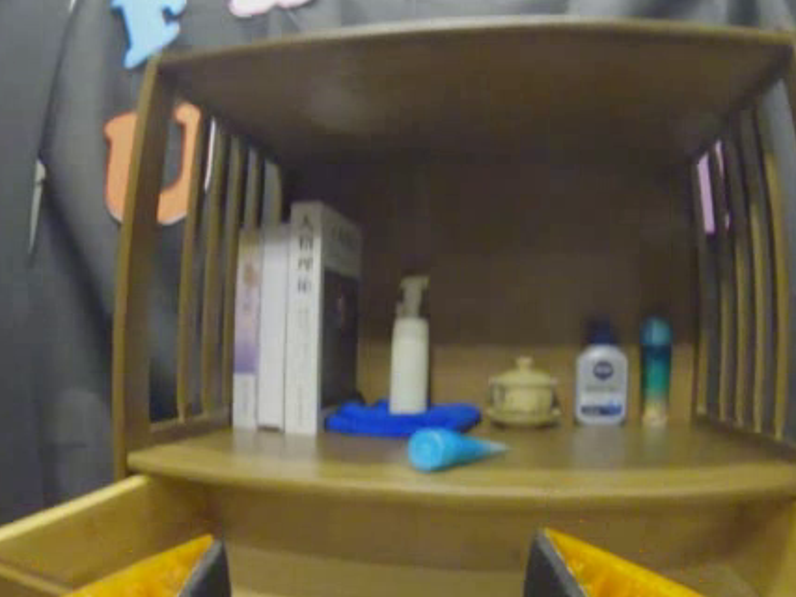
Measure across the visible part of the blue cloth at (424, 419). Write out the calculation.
Real size: about 15.8 cm
Edge pixels: (329, 416), (478, 422)
Apparent size = sqrt((478 - 329)^2 + (422 - 416)^2) = 149 px
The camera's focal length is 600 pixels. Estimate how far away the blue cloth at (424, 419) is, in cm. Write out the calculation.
Depth = focal length * real size / apparent size = 600 * 15.8 / 149 = 63.6 cm
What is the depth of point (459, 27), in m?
0.41
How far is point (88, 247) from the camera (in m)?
1.19
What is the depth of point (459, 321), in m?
0.73
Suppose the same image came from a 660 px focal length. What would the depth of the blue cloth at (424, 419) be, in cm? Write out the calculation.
Depth = focal length * real size / apparent size = 660 * 15.8 / 149 = 70.0 cm
